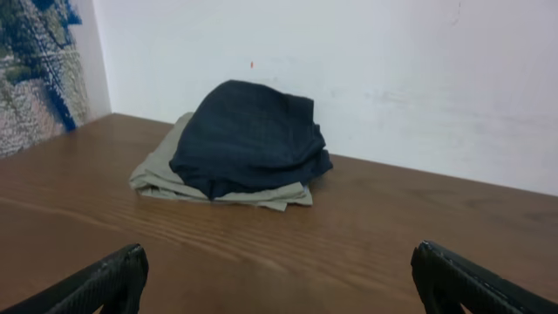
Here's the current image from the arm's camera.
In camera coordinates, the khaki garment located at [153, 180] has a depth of 16.5 inches.
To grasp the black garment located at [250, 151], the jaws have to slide left.
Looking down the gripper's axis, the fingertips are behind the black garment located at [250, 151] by 12.9 inches.
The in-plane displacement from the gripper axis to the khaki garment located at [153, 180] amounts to 7.4 inches to the left and 5.6 inches down.
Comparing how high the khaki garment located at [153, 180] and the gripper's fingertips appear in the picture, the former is higher.
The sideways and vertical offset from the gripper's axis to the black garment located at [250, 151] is 1.9 inches to the left and 4.4 inches down.
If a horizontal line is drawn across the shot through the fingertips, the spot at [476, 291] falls below it.
